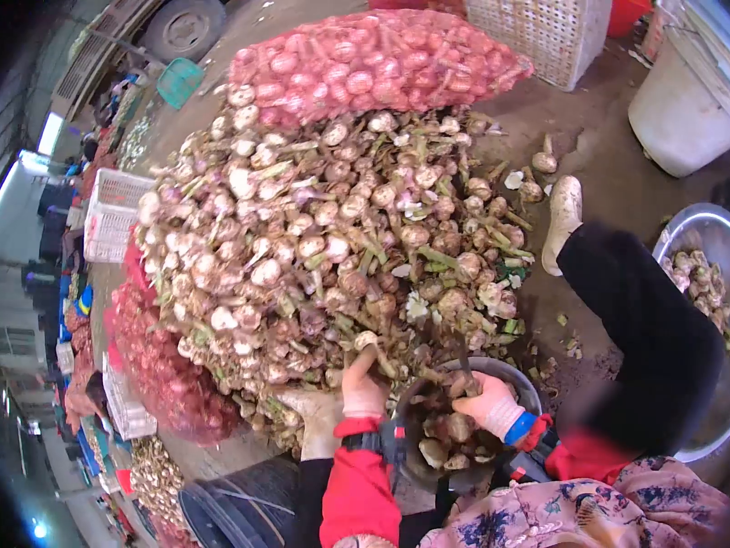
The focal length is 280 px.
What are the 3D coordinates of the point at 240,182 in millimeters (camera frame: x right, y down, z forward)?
(-235, -169, 472)

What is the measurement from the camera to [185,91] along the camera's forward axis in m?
1.64

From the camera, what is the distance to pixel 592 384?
0.48 metres

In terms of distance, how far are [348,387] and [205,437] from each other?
27.97 inches

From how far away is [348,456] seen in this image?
35.4 cm

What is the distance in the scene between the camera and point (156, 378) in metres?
0.65

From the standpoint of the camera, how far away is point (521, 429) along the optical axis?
298 mm

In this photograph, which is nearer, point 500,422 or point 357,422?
point 500,422

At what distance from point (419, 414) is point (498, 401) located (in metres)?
0.25

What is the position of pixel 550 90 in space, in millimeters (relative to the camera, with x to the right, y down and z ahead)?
(548, -576, 590)

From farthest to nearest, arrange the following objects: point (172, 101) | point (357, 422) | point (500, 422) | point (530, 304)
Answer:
point (172, 101), point (530, 304), point (357, 422), point (500, 422)

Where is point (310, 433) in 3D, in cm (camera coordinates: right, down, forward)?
(-13.1, 36.1, 56.6)

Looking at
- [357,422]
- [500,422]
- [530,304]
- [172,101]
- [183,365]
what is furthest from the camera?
[172,101]

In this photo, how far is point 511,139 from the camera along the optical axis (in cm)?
61.8

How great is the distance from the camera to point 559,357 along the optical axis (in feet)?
1.70

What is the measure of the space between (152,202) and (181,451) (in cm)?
163.1

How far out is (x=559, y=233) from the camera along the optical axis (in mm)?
470

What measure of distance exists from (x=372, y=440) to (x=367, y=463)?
0.123ft

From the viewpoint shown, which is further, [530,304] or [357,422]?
[530,304]

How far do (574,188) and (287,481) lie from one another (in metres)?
1.07

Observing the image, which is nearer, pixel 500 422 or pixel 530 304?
pixel 500 422

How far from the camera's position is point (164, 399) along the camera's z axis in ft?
2.15

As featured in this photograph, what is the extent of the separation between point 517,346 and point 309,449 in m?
0.53
